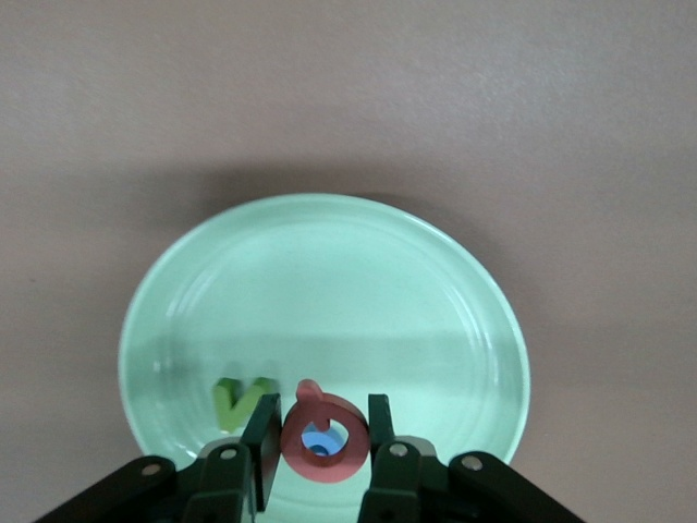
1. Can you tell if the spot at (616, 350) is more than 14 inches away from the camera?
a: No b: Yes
a: No
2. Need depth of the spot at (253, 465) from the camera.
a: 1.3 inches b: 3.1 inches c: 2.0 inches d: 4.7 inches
d: 4.7 inches
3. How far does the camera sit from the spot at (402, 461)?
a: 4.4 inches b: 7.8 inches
a: 4.4 inches
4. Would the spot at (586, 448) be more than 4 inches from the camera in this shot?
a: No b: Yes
b: Yes
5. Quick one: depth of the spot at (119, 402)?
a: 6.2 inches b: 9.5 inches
b: 9.5 inches
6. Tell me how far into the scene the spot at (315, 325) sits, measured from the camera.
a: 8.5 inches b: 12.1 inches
a: 8.5 inches
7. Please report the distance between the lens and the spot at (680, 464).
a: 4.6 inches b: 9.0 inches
b: 9.0 inches
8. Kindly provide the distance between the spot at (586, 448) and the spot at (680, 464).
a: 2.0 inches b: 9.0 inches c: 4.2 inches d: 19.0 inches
a: 2.0 inches
